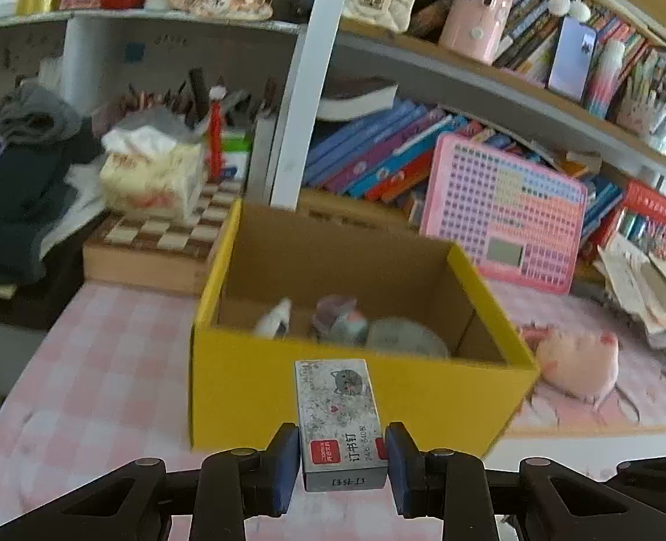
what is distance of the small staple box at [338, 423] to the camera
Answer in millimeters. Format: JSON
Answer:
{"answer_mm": 147}
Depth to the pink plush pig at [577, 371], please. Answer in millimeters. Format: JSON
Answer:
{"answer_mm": 445}
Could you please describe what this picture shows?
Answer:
A black gripper holds a small printed box in front of an open yellow box on a cluttered desk, with shelves of books behind it.
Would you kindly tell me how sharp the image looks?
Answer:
Somewhat soft and slightly blurry.
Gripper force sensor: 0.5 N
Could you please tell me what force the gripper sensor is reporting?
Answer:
0.5 N
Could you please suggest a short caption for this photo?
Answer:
A robotic gripper works at a busy desk.
